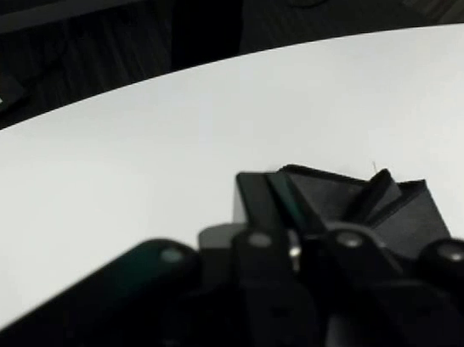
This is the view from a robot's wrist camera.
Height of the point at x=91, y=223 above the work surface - 0.00 meters
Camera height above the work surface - 0.38 meters
